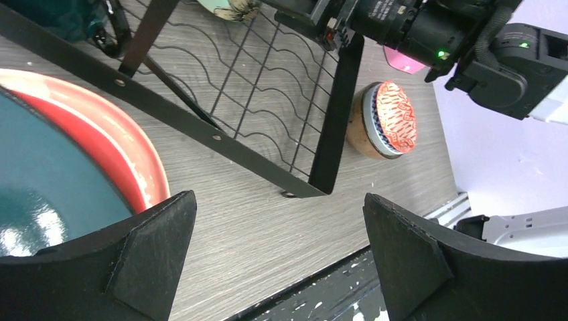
<question>in this photo, which way does the dish rack near [243, 88] have to slide to end up at the green mug near [76, 19]: right or left?</question>
<answer>left</answer>
<question>In the wrist camera image, does the dish rack near [243, 88] need to be moved right or left to be at the dark teal plate near [61, 202]?</question>
<answer>left</answer>
<question>If the dish rack near [243, 88] were pushed to the dark teal plate near [61, 202], would it move closer to the viewer or farther from the viewer?</question>
<answer>closer</answer>
<question>Which is it in the photo: is the dish rack near [243, 88] up or down from the dark teal plate near [61, 202]?</question>
<answer>up</answer>
